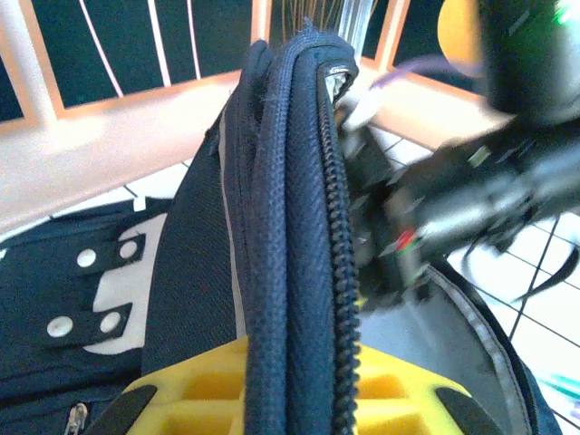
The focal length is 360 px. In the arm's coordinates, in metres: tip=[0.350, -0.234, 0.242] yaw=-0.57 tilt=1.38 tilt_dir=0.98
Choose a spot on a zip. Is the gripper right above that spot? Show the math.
Zip: pixel (79, 412)
Spot straight below the gripper: (293, 350)
Error right in the image ≈ -0.137 m
Error up in the image ≈ 0.070 m, ignoring height (the point only appears below the landing spot because of the viewpoint)
Image right, in the arm's axes = (cos(yaw), sin(yaw)) = (cos(-0.57), sin(-0.57)) = (0.842, -0.540)
Image up, in the arm's axes = (-sin(yaw), cos(yaw)) = (0.540, 0.842)
Move = error right × image right + error up × image up = -0.137 × (0.842, -0.540) + 0.070 × (0.540, 0.842) = (-0.078, 0.133) m
Goal = tip + move = (0.350, -0.234) + (-0.078, 0.133) = (0.272, -0.101) m
Distance to move = √((-0.078)² + 0.133²) = 0.154 m
Lined up (within 0.02 m)? 0.154 ≥ 0.02, so no
